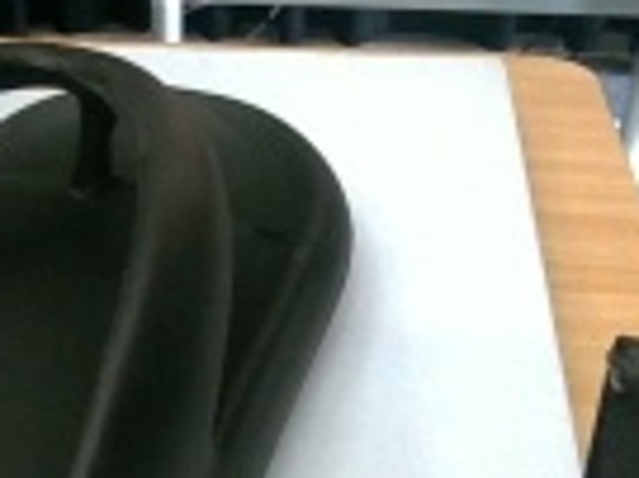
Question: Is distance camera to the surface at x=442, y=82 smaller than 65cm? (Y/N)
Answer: Y

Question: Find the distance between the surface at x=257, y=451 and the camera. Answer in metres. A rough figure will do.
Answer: around 0.18m

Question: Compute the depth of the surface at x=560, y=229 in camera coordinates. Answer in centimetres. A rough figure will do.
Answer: around 34cm

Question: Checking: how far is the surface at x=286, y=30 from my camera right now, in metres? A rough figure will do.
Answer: around 2.26m

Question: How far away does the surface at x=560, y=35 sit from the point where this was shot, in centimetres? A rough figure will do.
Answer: around 226cm

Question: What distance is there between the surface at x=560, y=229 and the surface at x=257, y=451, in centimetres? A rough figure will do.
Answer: around 18cm

